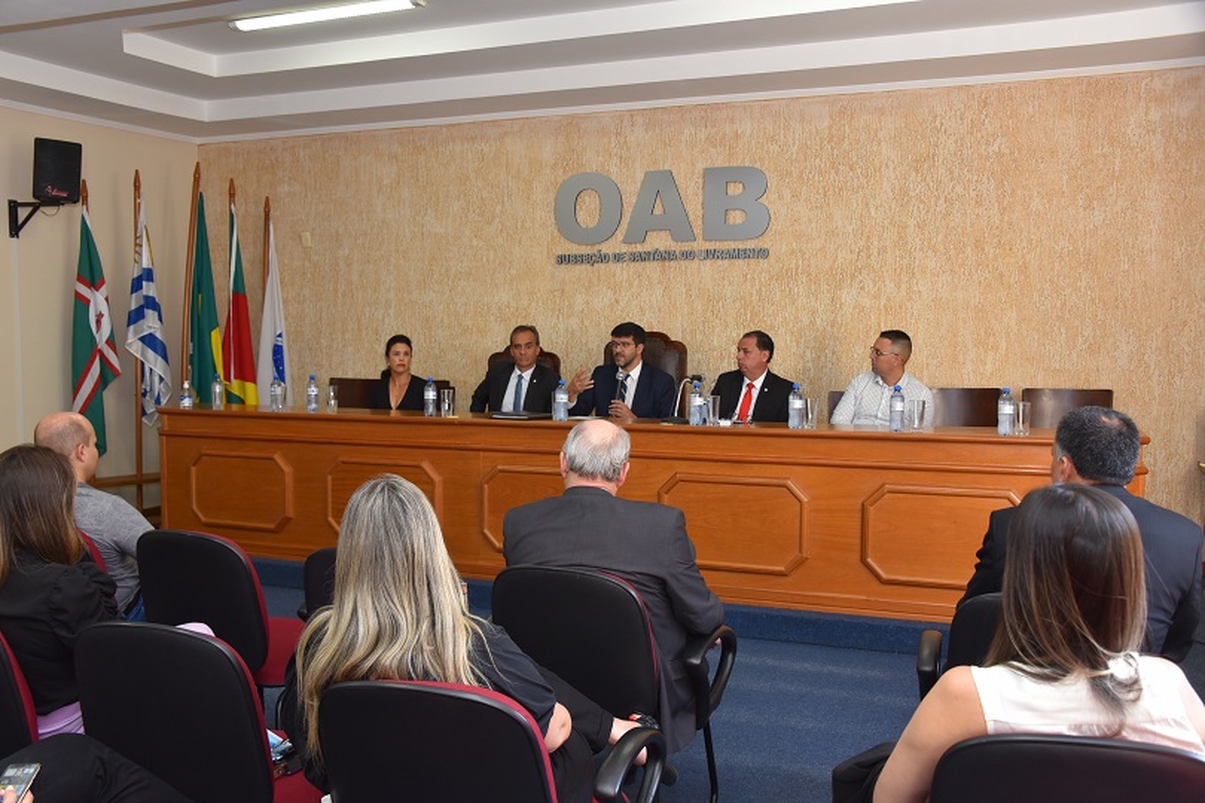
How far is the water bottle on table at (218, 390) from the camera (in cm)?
643.0
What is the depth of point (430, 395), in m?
5.789
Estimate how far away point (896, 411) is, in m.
4.727
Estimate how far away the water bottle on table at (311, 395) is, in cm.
611.7
